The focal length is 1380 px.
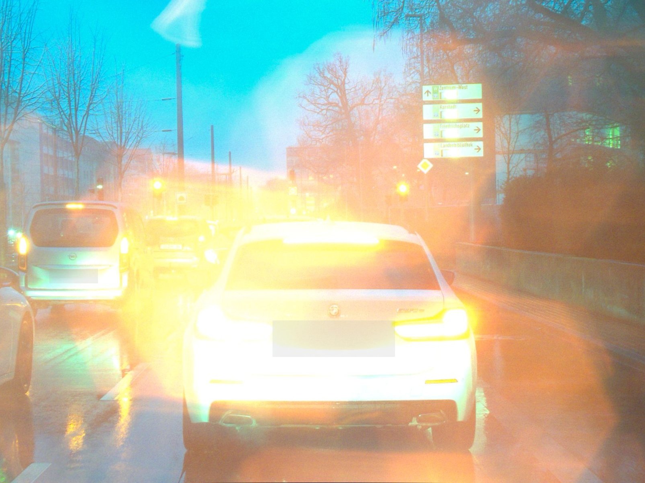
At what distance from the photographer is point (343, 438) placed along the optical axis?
7.76m

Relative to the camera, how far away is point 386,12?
4060 centimetres

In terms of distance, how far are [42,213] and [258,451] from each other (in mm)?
13419

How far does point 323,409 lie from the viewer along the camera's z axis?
776 centimetres

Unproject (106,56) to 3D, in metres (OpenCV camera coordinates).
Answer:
(-6.11, -5.20, 39.03)

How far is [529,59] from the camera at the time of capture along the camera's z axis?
40253 millimetres

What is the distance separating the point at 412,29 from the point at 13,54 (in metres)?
14.9

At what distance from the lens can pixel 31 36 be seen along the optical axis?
28824mm

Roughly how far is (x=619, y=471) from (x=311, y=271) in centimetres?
205

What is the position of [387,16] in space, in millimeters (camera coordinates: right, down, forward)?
(1907, -6596, 40679)

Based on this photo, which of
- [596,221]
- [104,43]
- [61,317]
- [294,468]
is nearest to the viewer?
[294,468]

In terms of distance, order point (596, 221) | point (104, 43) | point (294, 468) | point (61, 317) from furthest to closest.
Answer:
point (104, 43) > point (596, 221) > point (61, 317) > point (294, 468)

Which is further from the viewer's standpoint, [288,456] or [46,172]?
[46,172]

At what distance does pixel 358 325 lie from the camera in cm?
786

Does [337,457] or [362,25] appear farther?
[362,25]

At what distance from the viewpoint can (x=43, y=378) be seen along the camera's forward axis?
20448 mm

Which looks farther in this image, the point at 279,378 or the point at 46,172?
the point at 46,172

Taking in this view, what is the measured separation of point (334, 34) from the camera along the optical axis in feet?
134

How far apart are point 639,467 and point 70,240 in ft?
45.8

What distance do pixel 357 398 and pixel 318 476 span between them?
19.4 inches

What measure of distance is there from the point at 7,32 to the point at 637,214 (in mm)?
13750

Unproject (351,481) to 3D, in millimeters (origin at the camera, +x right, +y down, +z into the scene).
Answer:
(166, 1349, 7807)

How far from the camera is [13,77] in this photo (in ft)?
95.5
